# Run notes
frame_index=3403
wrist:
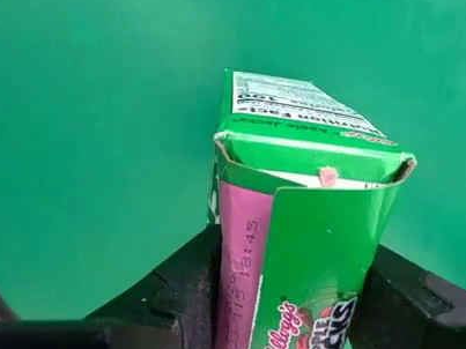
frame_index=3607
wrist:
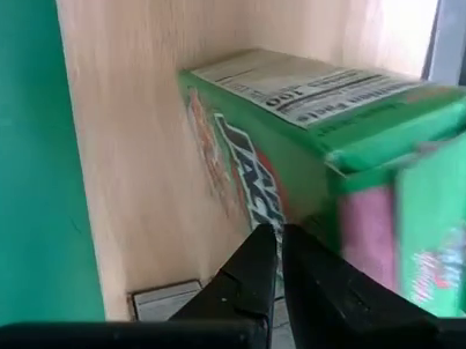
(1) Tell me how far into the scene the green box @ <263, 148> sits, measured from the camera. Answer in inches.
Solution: Roughly 4.6 inches.
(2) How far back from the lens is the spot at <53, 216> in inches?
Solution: Roughly 8.8 inches.
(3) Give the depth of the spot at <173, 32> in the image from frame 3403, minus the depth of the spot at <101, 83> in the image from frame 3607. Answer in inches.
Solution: 2.9 inches.
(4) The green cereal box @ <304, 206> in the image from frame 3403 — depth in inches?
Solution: Roughly 2.6 inches.
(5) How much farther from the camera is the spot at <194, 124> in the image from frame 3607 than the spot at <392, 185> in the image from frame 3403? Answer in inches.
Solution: 4.4 inches.
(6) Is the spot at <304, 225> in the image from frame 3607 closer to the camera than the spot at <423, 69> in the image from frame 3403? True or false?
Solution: True.
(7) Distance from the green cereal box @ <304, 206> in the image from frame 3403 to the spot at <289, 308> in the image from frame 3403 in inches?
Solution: Roughly 0.8 inches.
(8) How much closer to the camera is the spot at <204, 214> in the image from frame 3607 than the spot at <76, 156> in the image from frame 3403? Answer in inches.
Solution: 2.0 inches.
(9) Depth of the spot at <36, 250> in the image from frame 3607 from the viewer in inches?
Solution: Roughly 8.9 inches.
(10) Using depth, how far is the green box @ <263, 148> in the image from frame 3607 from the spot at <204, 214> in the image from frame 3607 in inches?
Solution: Roughly 3.9 inches.
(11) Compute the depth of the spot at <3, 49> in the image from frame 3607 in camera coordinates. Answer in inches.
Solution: Roughly 7.3 inches.
